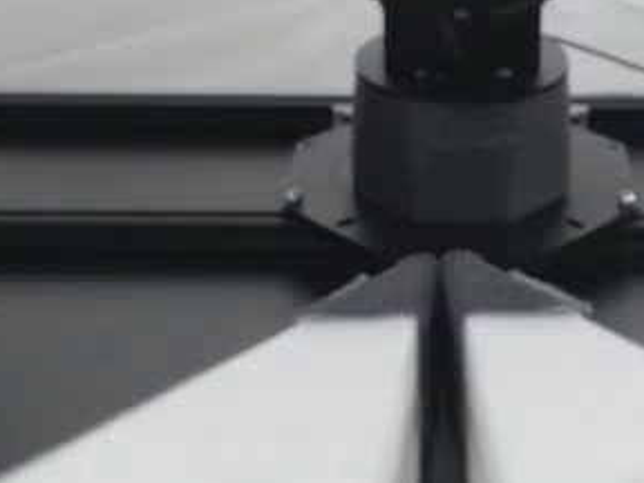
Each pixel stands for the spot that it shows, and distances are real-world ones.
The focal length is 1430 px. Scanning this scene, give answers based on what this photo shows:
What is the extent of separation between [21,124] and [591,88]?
0.383m

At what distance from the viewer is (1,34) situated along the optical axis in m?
1.026

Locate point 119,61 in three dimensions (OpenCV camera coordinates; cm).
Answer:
(-14.4, -13.0, 104.3)

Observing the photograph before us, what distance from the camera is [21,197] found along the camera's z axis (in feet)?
2.848

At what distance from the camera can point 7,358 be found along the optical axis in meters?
0.707

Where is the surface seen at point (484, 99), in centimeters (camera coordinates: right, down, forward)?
(8.1, -7.1, 71.1)

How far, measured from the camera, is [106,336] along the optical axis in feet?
2.371

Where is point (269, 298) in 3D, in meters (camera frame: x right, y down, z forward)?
(-0.027, 0.030, 0.746)

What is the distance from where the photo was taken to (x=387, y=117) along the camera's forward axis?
0.731 m

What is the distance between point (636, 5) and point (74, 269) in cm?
43.1

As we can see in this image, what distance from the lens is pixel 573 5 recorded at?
97.2cm

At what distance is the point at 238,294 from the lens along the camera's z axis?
2.463 ft

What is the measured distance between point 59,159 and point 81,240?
0.427 feet

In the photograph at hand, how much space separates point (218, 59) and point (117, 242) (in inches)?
11.16

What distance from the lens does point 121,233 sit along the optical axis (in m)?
0.793

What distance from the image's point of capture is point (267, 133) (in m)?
0.933

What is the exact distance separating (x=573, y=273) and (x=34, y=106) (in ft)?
1.308

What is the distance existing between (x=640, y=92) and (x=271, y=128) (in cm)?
25.7
